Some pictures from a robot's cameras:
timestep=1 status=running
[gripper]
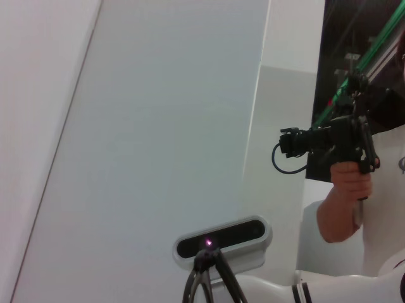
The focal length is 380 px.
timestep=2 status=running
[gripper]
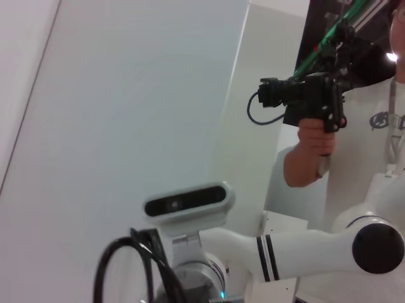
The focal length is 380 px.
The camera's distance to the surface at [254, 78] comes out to 205 cm.
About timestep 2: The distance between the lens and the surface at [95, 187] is 76 cm.
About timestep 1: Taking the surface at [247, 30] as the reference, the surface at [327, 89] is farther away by 457 cm.
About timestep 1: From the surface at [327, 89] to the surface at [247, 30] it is 492 cm.
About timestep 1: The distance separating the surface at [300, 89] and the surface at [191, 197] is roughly 153 cm.
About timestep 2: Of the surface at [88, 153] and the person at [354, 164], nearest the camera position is the surface at [88, 153].
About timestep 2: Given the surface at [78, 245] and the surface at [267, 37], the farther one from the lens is the surface at [267, 37].
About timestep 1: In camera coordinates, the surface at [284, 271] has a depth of 179 cm.
